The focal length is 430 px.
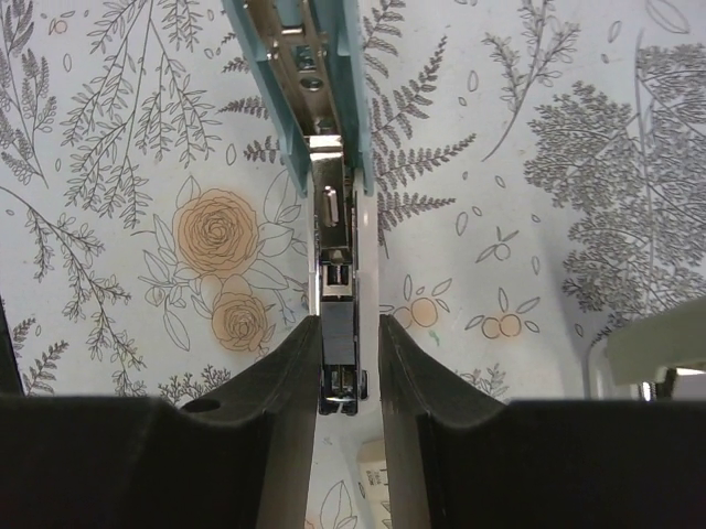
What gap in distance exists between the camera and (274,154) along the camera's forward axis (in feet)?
0.624

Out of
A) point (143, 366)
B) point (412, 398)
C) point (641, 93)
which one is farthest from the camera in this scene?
point (143, 366)

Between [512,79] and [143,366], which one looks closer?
[512,79]

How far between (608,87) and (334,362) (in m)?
0.157

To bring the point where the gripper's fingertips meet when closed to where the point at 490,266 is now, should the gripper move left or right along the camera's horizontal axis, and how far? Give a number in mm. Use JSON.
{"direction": "right", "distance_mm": 59}

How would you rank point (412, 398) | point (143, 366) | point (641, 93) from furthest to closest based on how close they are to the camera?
point (143, 366), point (641, 93), point (412, 398)

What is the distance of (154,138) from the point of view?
0.195 m

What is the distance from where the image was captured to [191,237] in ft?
0.642

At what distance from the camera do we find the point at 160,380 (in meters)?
0.200

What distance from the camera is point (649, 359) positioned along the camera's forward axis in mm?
132

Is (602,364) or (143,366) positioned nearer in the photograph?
(602,364)

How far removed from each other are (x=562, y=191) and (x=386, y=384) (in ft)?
0.395

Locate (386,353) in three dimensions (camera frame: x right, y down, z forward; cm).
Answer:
(0.9, 2.2, 11.6)

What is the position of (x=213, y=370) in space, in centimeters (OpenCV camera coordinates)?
(-6.4, 4.6, 19.7)

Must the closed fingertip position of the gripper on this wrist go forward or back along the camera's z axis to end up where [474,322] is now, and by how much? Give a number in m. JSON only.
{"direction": "forward", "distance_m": 0.035}

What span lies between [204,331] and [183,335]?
0.034 feet

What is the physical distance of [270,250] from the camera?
19.2cm

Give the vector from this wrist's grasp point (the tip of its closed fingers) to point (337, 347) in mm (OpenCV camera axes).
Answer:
(-5, 11, 17)

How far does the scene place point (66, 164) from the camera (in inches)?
7.88

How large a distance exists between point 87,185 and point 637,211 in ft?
0.793

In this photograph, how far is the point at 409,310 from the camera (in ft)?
0.614

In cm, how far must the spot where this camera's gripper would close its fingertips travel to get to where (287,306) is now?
5.2

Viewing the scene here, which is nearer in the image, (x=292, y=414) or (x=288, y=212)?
(x=292, y=414)

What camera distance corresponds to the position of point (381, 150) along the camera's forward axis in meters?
0.186

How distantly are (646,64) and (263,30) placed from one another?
0.534 feet

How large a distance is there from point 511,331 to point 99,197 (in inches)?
7.66

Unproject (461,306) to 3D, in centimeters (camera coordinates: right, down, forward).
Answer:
(4.6, 1.6, 18.5)
